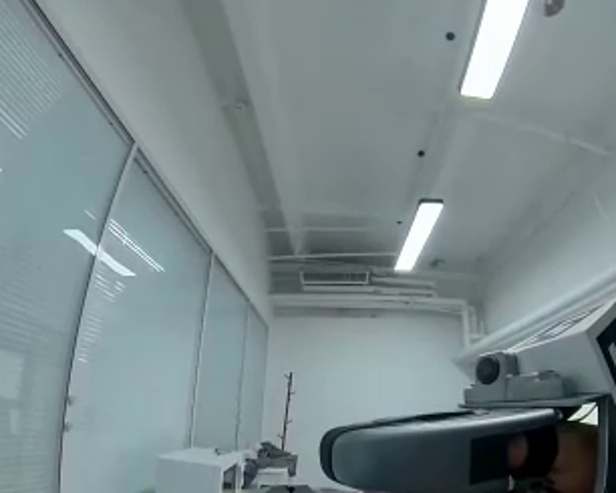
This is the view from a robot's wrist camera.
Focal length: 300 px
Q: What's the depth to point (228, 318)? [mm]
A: ~2457 mm
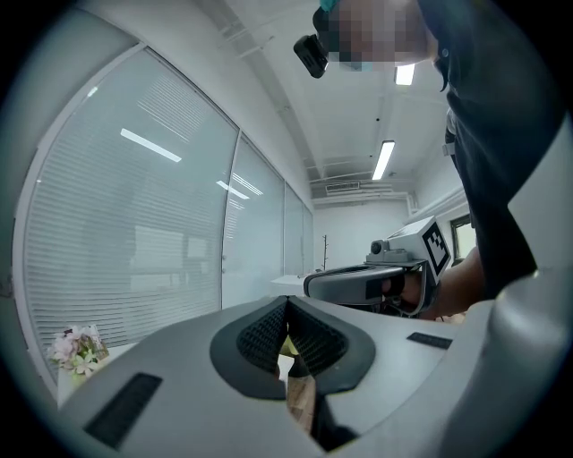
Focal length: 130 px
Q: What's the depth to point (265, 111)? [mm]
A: ~1492 mm
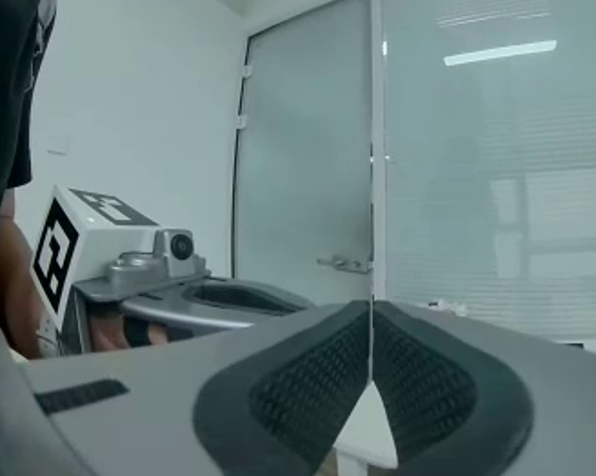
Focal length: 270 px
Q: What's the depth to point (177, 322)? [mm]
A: ~150 mm
